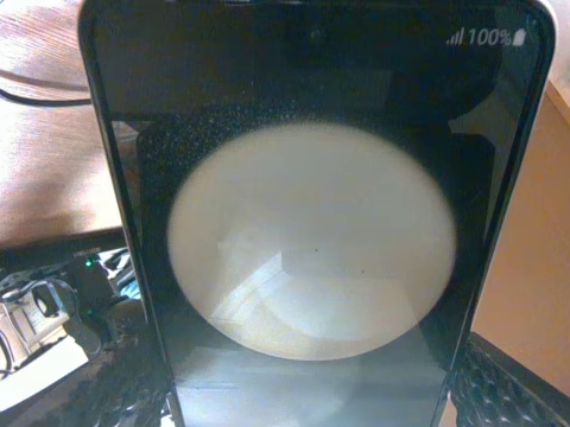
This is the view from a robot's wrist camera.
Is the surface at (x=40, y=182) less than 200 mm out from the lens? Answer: No.
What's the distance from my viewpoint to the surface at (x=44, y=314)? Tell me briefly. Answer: In camera coordinates, the surface at (x=44, y=314) has a depth of 505 mm.
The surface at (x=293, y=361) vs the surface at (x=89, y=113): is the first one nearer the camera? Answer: Yes.
